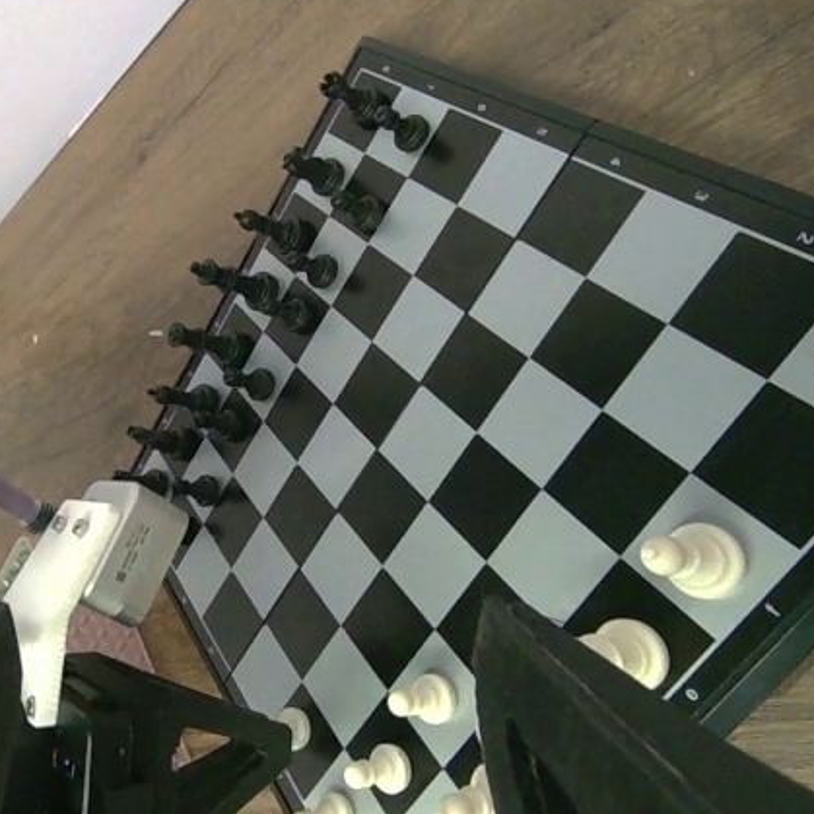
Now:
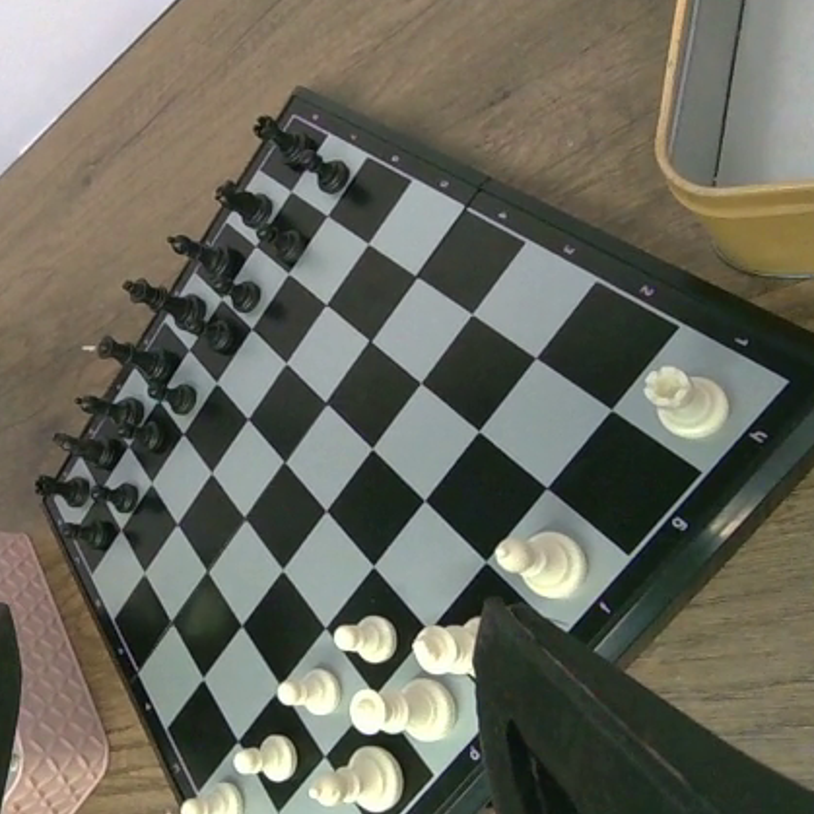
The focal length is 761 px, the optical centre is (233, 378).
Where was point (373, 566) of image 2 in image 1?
[486, 562]
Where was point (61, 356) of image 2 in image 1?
[127, 343]
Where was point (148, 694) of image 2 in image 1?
[244, 696]
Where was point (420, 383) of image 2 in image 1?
[528, 357]
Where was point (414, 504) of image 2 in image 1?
[530, 493]
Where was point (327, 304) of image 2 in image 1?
[413, 274]
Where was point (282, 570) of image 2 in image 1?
[382, 565]
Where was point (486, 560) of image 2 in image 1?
[620, 555]
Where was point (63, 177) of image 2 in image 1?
[116, 156]
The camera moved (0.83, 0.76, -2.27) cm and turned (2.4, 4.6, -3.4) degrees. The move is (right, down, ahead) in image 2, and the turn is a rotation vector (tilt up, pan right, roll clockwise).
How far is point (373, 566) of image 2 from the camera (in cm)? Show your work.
Match in image 1: (486, 562)
Lens distortion: small
With the camera's turn undone = (486, 562) rotated by (-2.4, -4.6, 3.4) degrees = (410, 604)
Shift in y = 604 - 566 = 38 px
Pixels from centre = 604 - 378 = 226 px
Depth = (focal length * move down - pixels from centre * move ahead) / shift = (761 * 0.76 - 226 * (-2.27)) / 38 = (578.36 - (-513.02)) / 38 = 1091.38 / 38 = 28.7 cm
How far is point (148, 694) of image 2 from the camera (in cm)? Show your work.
Match in image 1: (244, 696)
Lens distortion: small
With the camera's turn undone = (244, 696) rotated by (-2.4, -4.6, 3.4) degrees = (162, 733)
Shift in y = 733 - 694 = 39 px
Pixels from centre = 733 - 378 = 355 px
Depth = (focal length * move down - pixels from centre * move ahead) / shift = (761 * 0.76 - 355 * (-2.27)) / 39 = (578.36 - (-805.85)) / 39 = 1384.21 / 39 = 35.5 cm
